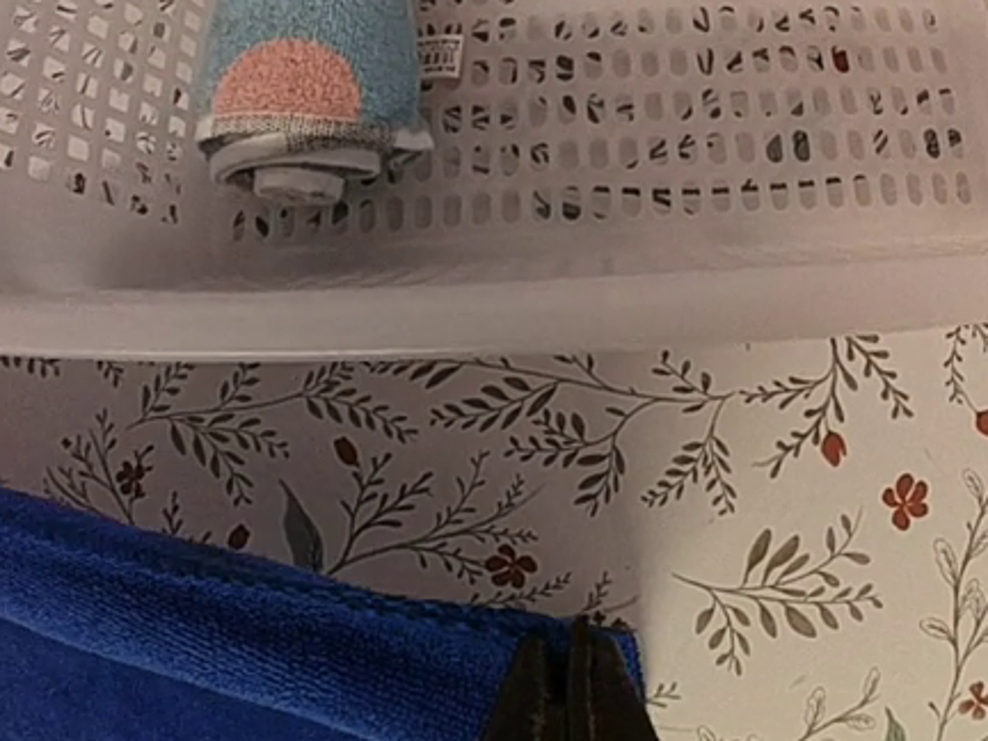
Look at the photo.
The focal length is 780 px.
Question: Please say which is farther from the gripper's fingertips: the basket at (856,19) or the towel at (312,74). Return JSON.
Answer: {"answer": "basket"}

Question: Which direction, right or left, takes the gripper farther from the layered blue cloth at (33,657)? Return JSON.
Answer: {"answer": "right"}

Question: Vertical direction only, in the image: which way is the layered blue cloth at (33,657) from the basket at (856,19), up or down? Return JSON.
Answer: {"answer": "down"}

